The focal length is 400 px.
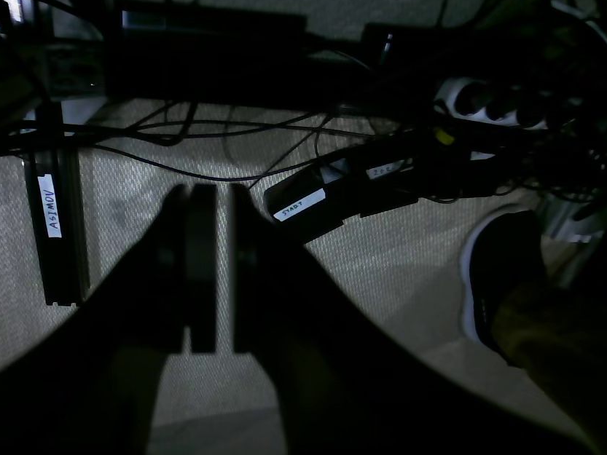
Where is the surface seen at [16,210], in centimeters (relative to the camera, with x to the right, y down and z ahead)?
(-37.1, -2.2, 46.4)

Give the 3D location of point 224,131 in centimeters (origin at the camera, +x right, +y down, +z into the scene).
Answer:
(-10.4, -12.4, 50.7)

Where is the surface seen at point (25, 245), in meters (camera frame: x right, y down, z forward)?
(-0.378, 0.024, 0.490)

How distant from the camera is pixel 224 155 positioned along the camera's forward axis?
1.712ft

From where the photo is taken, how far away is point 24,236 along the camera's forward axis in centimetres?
48.4

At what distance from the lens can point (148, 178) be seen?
508 mm

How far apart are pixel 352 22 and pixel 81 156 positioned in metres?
0.366

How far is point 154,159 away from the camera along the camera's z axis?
0.497 metres

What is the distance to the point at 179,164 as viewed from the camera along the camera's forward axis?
0.510 metres

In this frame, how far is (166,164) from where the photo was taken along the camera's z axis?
0.506m

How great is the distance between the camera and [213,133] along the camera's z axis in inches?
19.84

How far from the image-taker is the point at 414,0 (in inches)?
19.42

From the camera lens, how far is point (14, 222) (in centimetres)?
47.0
